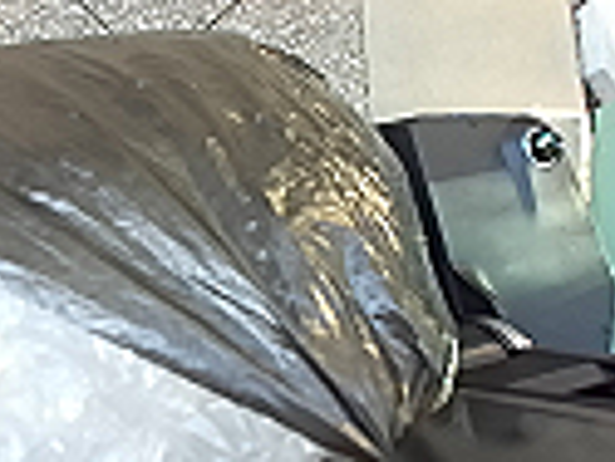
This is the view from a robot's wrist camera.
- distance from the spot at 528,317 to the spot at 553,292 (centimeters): 5.2
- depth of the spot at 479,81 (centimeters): 97.9
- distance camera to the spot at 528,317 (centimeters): 52.8
